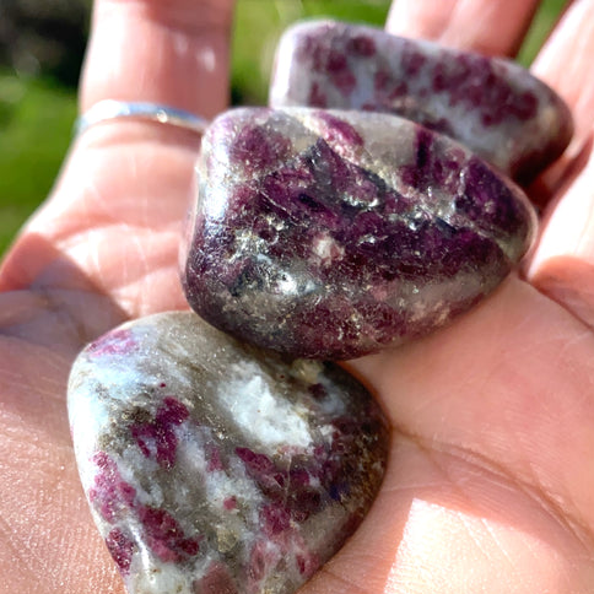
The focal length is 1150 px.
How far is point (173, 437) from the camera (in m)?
0.128
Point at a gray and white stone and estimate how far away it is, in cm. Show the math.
Pixel: (219, 469)
Opposite edges: (91, 344), (317, 567)
Size in the image = √((317 − 91)² + (567 − 344)²) = 317 px
True size ≈ 3.6 cm
Distance from the camera = focal length × true size ÷ size in the image = 1150 × 3.6 ÷ 317 = 13.1 cm
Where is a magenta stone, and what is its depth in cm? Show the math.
Pixel: (344, 231)
Opposite edges: (189, 231), (533, 228)
Size in the image = √((533 − 189)² + (231 − 228)²) = 344 px
True size ≈ 4.0 cm
Distance from the camera = focal length × true size ÷ size in the image = 1150 × 4.0 ÷ 344 = 13.4 cm
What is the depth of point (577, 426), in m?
0.136
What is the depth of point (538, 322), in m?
0.143
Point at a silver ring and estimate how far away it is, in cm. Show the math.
Pixel: (138, 113)
Opposite edges: (80, 115), (208, 122)
Size in the image = √((208 − 80)² + (122 − 115)²) = 128 px
True size ≈ 2.0 cm
Distance from the camera = focal length × true size ÷ size in the image = 1150 × 2.0 ÷ 128 = 18.0 cm
